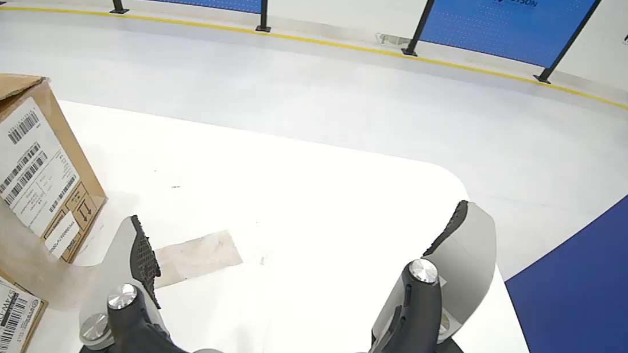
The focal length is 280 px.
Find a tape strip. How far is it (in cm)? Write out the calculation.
Pixel: (196, 254)
Edges: (190, 240), (200, 276)
Size in the image = sqrt((200 - 190)^2 + (276 - 240)^2) = 37 px
True size ≈ 4.5 cm
Distance = focal length * true size / size in the image = 280 * 4.5 / 37 = 34.1 cm
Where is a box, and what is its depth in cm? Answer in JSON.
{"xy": [18, 171], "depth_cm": 21.8}
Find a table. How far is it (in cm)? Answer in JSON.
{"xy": [318, 171], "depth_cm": 43.1}
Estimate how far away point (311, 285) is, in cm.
30.8
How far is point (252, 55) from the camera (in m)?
2.168
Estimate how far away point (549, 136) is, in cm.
192.0
